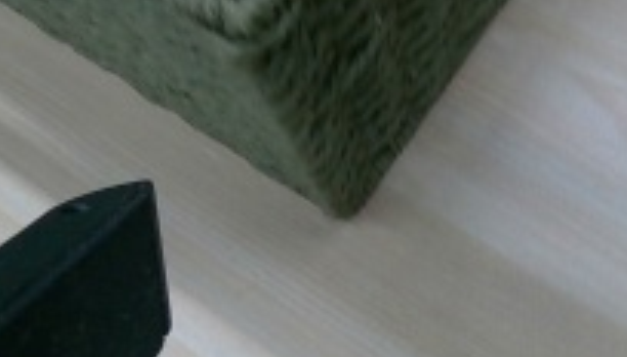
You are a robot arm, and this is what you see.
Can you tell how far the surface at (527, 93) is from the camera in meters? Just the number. 0.225
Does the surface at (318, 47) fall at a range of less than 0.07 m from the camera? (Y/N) N
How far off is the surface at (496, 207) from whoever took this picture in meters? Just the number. 0.215
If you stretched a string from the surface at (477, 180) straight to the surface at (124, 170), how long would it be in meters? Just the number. 0.126
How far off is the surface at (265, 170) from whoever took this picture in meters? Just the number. 0.228
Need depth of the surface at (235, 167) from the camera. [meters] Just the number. 0.244
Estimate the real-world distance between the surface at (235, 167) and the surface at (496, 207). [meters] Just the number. 0.092
